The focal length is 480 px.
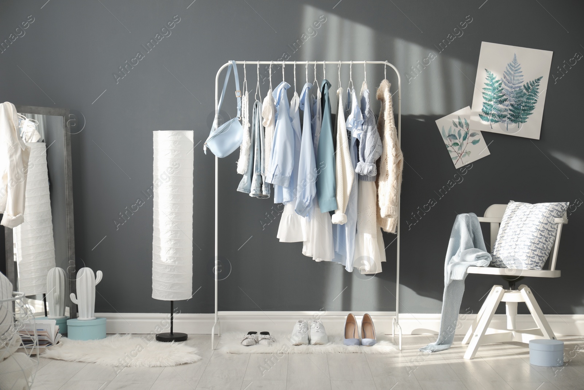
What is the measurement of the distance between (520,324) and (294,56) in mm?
2308

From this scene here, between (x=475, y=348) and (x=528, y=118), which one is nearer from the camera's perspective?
(x=475, y=348)

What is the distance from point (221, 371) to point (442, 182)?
1.85 meters

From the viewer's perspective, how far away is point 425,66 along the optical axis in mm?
3174

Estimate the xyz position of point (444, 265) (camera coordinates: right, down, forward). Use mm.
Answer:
(1012, 471, 3176)

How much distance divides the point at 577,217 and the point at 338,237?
5.41ft

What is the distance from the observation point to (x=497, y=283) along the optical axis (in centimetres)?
317

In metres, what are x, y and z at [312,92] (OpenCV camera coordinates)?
(0.13, -0.65, 3.02)

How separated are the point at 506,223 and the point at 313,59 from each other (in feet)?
5.22

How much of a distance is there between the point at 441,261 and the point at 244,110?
1.63 m

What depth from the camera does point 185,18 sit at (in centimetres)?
320

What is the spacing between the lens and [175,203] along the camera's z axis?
2.91 m

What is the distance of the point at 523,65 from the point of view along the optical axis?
3.16 m

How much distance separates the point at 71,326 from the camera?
2.96 m

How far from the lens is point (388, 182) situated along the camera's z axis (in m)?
2.71

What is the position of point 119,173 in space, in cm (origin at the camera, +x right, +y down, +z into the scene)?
(-117, -15, 322)

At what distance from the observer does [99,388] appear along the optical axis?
2180mm

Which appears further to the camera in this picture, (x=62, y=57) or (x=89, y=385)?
(x=62, y=57)

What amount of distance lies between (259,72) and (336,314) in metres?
1.68

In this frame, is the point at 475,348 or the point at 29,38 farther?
the point at 29,38

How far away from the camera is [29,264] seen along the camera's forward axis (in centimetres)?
300
